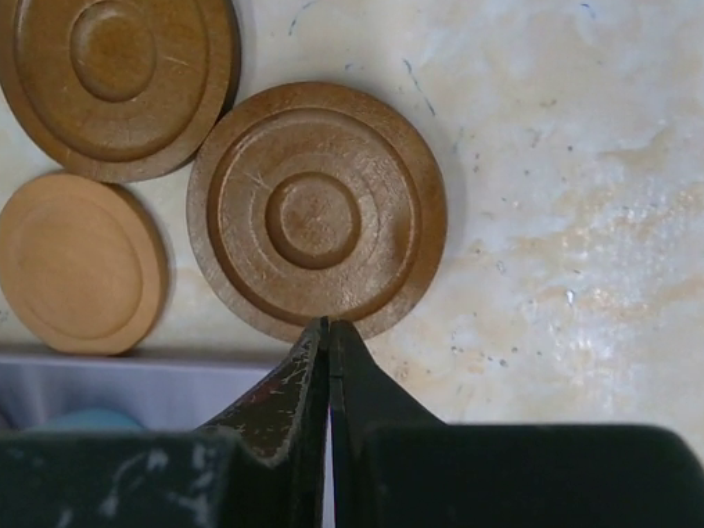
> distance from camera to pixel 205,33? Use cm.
about 21.1 centimetres
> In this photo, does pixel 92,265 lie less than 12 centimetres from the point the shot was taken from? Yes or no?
no
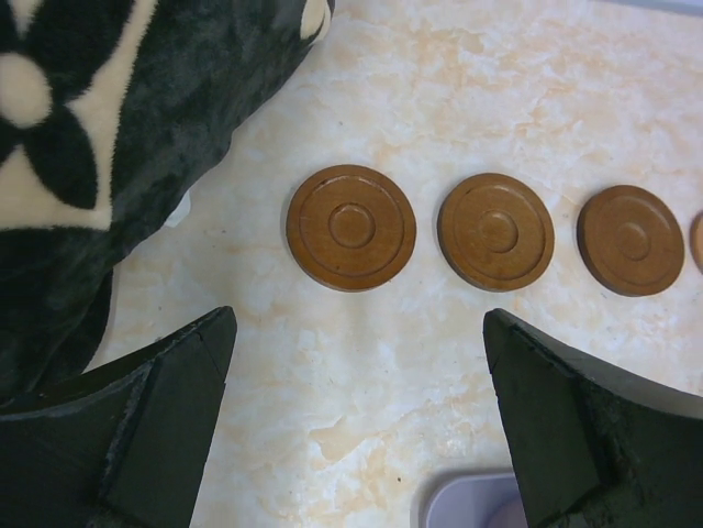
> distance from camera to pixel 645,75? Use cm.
about 47.1 centimetres
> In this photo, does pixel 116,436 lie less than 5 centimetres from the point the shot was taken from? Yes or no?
no
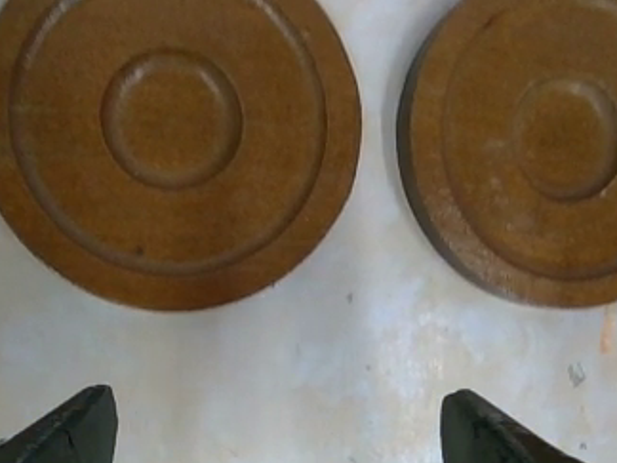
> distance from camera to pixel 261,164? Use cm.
about 22.1 centimetres
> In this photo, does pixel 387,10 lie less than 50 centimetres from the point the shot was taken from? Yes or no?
yes
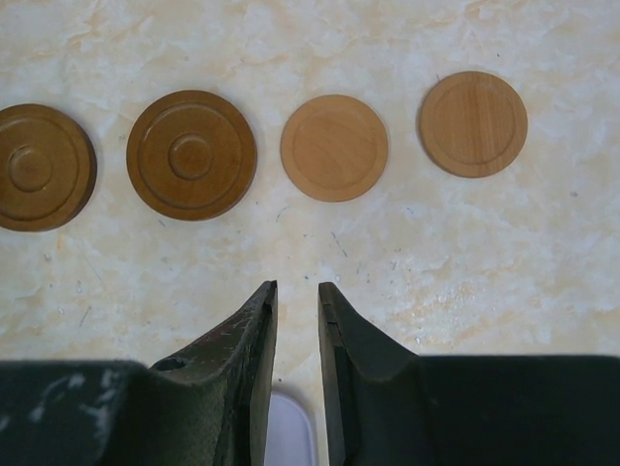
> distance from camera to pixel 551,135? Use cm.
about 32.8 centimetres
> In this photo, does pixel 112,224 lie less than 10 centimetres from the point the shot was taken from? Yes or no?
no
